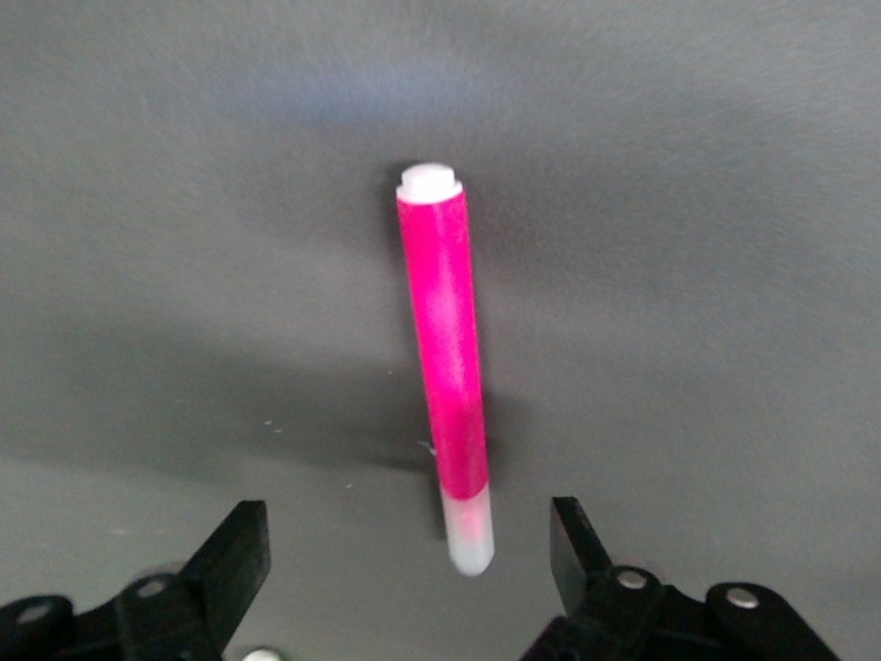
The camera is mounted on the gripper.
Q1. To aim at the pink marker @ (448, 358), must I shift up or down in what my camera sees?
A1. To aim directly at the pink marker @ (448, 358), the end effector must shift, in its own camera frame, up.

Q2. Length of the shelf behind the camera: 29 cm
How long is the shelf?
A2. The shelf is 29 cm long.

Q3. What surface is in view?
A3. It is a plain grey surface with a few small white specks on it.

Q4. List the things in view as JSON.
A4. ["pink marker", "black gripper fingers", "grey surface"]

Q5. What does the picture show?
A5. A pink marker with white ends lies on a plain grey surface, with two black gripper fingers at the bottom of the view.

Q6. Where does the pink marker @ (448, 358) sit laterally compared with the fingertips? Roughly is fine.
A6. For the fingers to line up with the pink marker @ (448, 358), the hand should shift 11 mm to the right.

